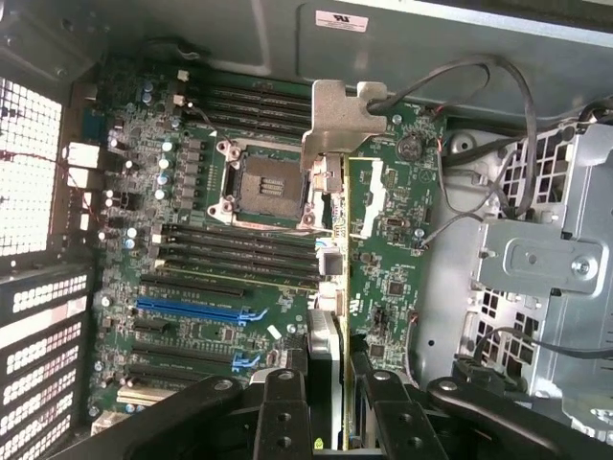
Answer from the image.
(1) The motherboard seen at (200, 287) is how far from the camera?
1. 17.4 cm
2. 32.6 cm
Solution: 2
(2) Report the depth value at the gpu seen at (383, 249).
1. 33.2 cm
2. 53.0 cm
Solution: 1
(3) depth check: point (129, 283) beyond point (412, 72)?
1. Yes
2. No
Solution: 1
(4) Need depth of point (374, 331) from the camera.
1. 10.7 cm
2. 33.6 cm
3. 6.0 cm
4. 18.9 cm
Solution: 2
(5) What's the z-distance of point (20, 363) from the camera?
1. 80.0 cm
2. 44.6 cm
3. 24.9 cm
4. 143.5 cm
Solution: 3
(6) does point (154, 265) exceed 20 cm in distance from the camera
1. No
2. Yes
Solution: 2
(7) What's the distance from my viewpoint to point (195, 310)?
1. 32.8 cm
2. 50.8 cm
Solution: 1
